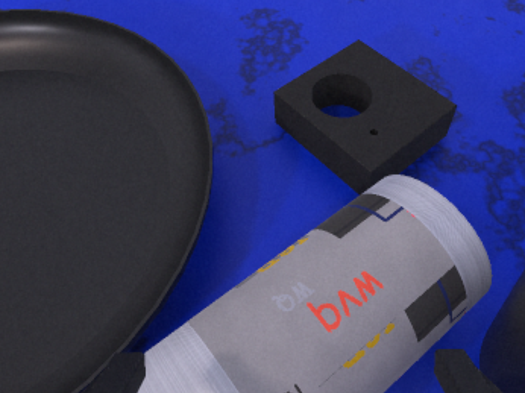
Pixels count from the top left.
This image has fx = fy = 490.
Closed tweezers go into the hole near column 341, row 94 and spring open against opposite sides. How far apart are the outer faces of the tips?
approx. 34 mm
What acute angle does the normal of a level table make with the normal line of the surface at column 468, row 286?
approx. 59°
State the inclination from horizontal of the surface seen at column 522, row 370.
approx. 86°
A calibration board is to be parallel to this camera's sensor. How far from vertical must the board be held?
approx. 56°
